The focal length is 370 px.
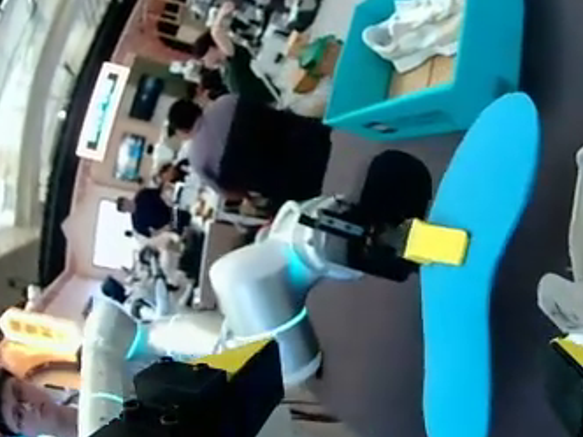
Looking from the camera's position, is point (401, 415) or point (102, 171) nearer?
point (401, 415)

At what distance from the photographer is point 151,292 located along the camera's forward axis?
9.420ft

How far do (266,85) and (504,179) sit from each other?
2.71m

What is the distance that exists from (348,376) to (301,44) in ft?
12.27

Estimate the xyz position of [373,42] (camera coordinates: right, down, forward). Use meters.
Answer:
(0.147, -0.358, 0.682)

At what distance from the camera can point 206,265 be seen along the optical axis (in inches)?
104.57

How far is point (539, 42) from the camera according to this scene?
423 millimetres

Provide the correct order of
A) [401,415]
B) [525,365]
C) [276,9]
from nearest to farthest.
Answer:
[525,365]
[401,415]
[276,9]

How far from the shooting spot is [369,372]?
0.70 metres

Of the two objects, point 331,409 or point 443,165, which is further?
point 331,409

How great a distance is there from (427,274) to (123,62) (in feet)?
24.30

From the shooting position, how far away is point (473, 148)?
240mm

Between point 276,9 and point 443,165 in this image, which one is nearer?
point 443,165

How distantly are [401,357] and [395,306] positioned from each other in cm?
9.6

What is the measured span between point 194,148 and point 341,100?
4.706ft

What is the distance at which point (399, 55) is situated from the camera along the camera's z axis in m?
0.67

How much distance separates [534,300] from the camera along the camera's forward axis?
1.280 feet

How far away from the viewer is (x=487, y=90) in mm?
429

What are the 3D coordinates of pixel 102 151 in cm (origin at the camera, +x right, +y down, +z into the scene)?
(-366.0, -115.9, 626.3)

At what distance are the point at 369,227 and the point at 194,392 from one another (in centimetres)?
23.3

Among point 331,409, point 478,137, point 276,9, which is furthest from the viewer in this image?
point 276,9

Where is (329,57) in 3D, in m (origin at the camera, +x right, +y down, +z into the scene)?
(0.233, -1.249, 2.690)

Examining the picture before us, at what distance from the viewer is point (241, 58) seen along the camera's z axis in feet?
8.81
